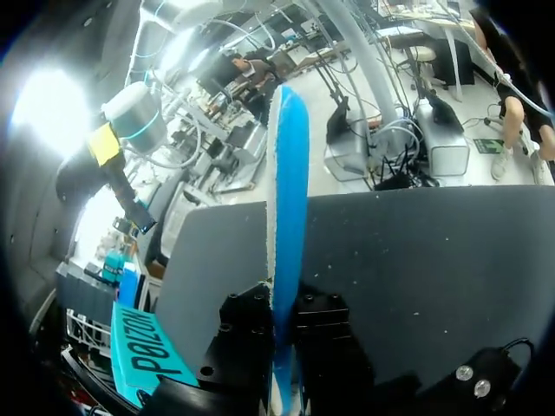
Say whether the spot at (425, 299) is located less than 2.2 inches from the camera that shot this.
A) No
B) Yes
A
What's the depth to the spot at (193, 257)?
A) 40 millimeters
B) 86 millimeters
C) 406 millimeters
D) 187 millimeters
C
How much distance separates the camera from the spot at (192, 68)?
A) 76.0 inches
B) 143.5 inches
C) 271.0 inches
B
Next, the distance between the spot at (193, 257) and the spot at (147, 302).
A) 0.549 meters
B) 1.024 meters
B
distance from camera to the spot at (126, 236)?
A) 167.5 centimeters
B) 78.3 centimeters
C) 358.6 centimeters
C
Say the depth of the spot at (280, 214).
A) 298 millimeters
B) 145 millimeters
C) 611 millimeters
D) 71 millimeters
D
